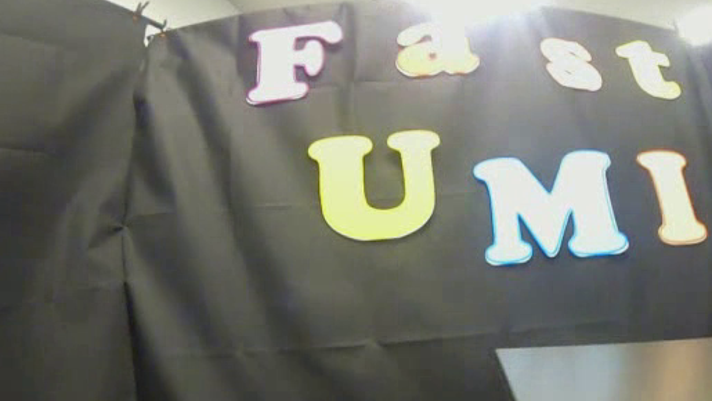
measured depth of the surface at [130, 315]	79.1 cm
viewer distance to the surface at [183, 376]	73.2 cm
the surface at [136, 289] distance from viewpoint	79.3 cm
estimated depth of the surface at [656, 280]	80.1 cm
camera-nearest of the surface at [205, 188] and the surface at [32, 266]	The surface at [32, 266]
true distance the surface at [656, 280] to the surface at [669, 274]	4.3 cm
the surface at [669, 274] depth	80.3 cm
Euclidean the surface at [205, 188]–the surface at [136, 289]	26.7 cm
